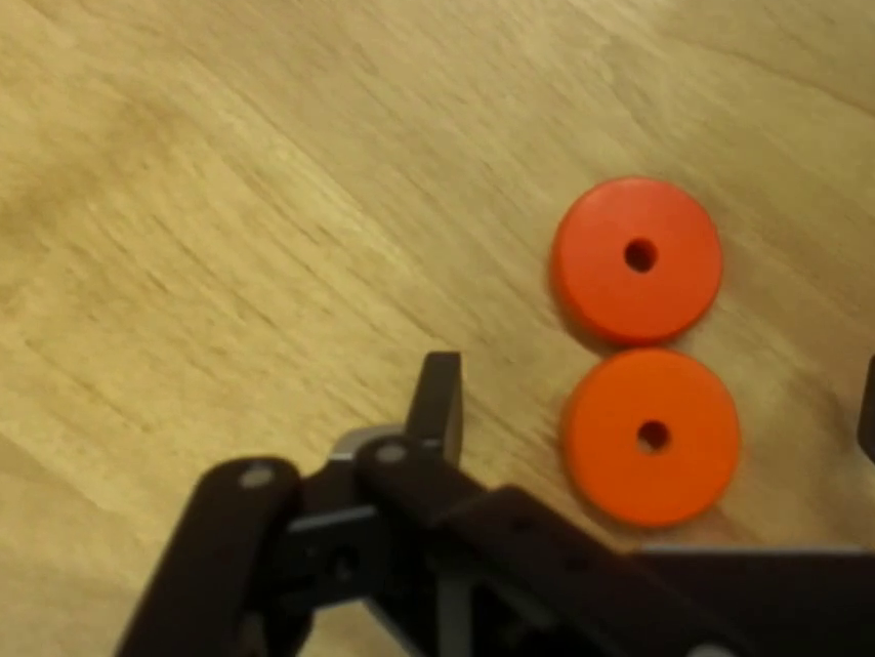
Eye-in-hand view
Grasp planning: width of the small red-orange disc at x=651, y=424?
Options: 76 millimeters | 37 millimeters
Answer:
37 millimeters
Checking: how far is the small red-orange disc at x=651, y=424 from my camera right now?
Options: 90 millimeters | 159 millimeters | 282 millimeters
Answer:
159 millimeters
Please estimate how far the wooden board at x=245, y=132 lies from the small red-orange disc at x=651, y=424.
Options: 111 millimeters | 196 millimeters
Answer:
111 millimeters
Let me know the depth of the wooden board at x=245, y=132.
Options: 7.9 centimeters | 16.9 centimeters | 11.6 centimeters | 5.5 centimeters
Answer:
16.9 centimeters
